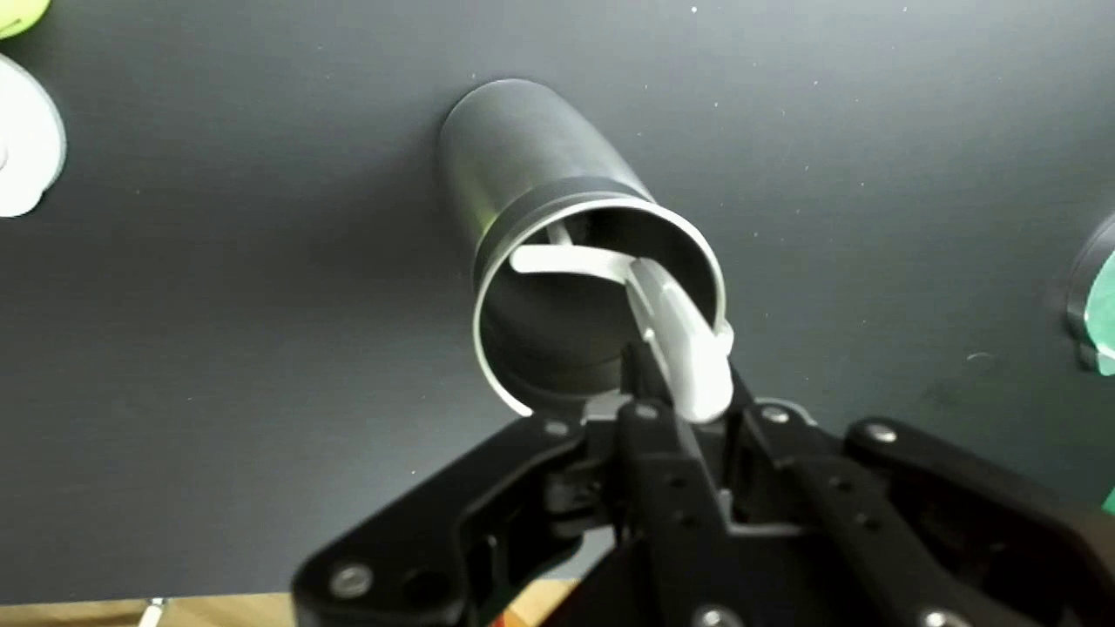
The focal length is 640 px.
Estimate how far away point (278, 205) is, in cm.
39.5
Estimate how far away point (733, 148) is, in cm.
43.6
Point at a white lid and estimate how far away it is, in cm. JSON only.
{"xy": [32, 136], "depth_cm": 34.3}
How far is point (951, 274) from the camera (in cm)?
52.4
